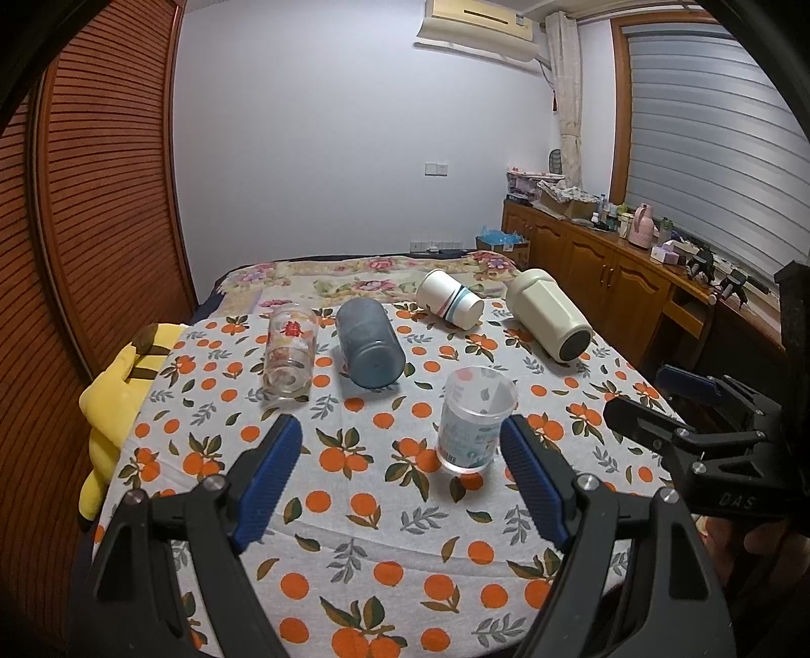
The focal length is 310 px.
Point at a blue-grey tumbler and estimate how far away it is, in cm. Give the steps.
Location: (368, 344)
Endpoints: (342, 354), (394, 331)
Span in the image = sqrt((394 - 342)**2 + (354 - 331)**2) = 57 px
True span ~ 6.2 cm
Distance = focal length * true span / span in the image = 310 * 6.2 / 57 = 33.7 cm
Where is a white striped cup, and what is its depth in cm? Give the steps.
Location: (448, 299)
Endpoints: (420, 283), (480, 315)
Span in the image = sqrt((480 - 420)**2 + (315 - 283)**2) = 68 px
True span ~ 10.1 cm
Distance = focal length * true span / span in the image = 310 * 10.1 / 68 = 46.0 cm
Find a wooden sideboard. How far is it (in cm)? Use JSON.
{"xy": [598, 253], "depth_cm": 140.8}
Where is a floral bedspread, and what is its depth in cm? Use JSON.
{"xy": [355, 276], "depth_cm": 130.3}
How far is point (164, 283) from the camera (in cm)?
88.7
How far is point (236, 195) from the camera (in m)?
1.77
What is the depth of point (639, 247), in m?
1.29
